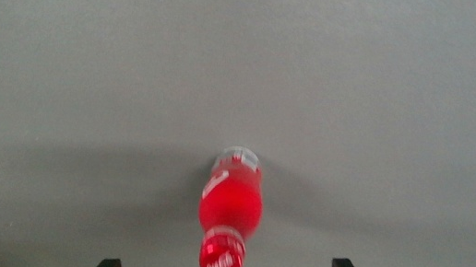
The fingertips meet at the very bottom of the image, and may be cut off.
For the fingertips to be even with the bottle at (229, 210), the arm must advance 9 cm.
